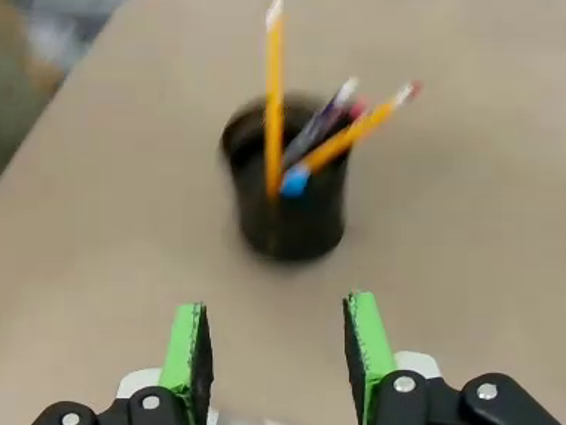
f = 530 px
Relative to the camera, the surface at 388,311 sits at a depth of 367 millimetres.
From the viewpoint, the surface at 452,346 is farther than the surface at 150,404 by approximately 247 millimetres.
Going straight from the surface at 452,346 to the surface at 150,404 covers 291 millimetres.
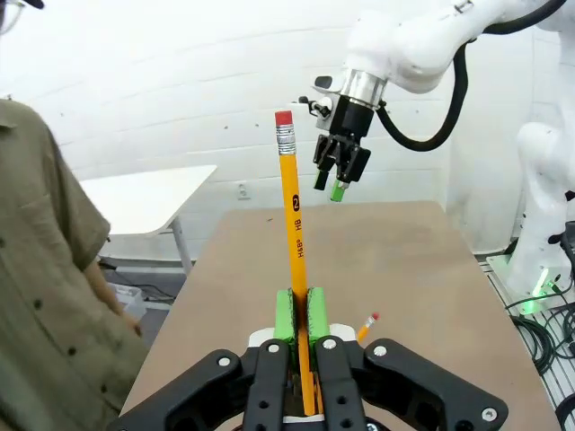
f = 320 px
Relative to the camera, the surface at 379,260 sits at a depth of 627 millimetres.
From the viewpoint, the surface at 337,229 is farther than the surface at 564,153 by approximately 287 millimetres.
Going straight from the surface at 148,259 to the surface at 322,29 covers 1840 millimetres.
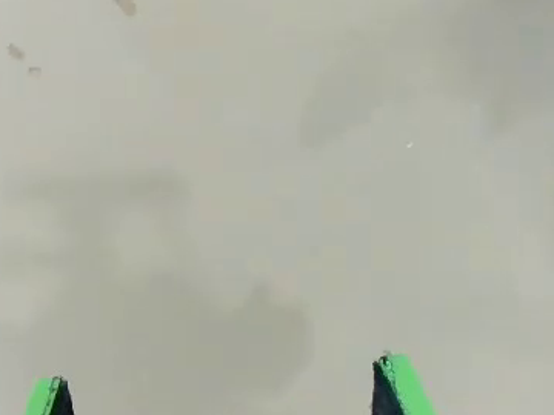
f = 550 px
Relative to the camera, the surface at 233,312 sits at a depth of 270 millimetres.
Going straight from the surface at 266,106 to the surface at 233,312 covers 102 millimetres.
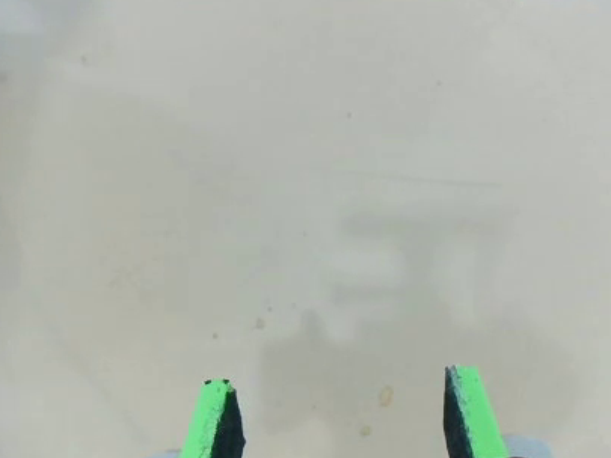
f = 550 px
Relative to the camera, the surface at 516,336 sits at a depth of 268 millimetres.
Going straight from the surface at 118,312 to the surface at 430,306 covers 165 millimetres.
